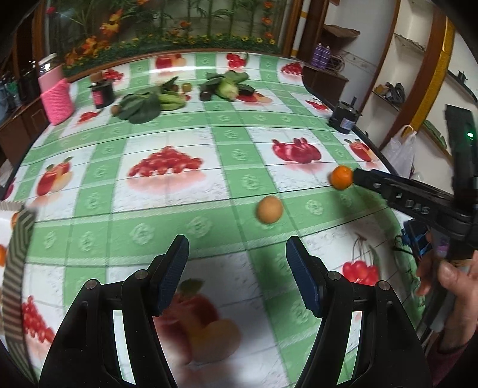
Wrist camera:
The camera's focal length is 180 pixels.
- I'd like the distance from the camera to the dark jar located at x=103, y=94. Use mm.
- Approx. 287 mm.
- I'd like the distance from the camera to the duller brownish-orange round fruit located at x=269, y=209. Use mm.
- Approx. 175 mm.
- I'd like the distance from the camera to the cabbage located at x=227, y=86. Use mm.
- Approx. 337 mm.
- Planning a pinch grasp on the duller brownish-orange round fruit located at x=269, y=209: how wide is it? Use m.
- Approx. 0.030 m.
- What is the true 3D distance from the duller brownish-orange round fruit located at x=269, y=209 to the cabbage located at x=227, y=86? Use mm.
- Approx. 294 mm.
